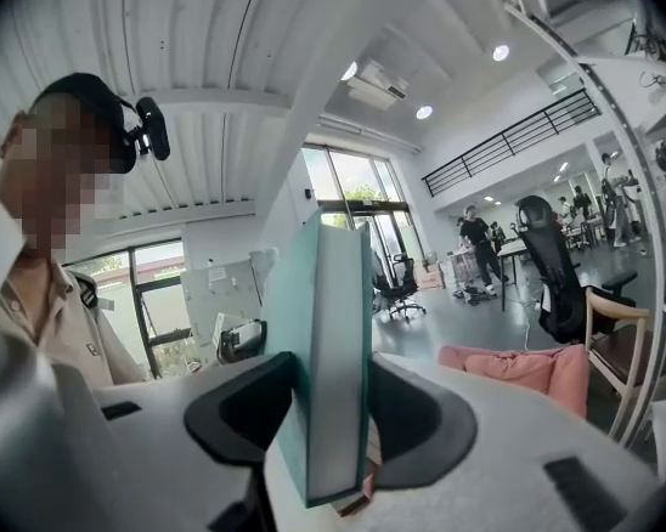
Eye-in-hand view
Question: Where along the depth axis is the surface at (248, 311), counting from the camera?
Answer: About 2.21 m from the camera.

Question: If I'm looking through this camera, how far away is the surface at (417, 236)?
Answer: The surface at (417, 236) sits about 5.64 m away.

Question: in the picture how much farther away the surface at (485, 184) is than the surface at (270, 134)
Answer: Estimated 2.91 m.

